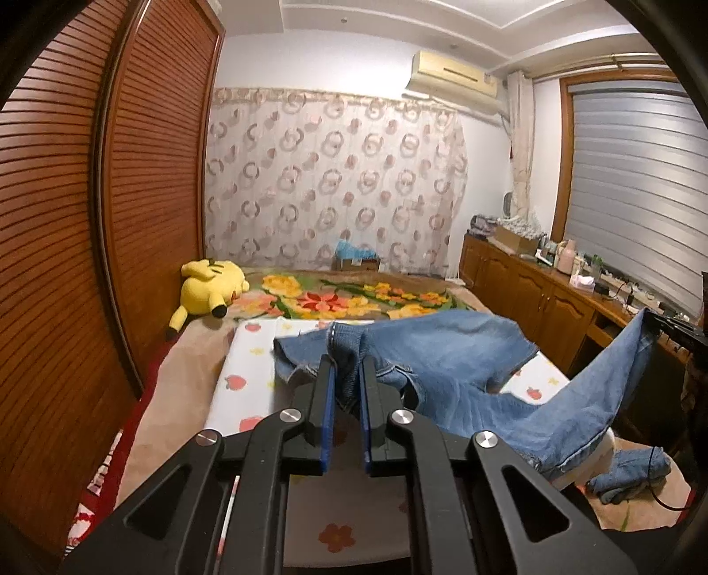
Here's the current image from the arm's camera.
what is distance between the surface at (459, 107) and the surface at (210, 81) The segment joining the surface at (459, 107) and the surface at (210, 81) has a length of 192.9cm.
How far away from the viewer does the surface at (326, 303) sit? The z-distance from the camera to the surface at (326, 303) is 119.0cm.
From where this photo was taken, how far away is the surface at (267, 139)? The distance from the camera to the surface at (267, 139) is 172.9cm.
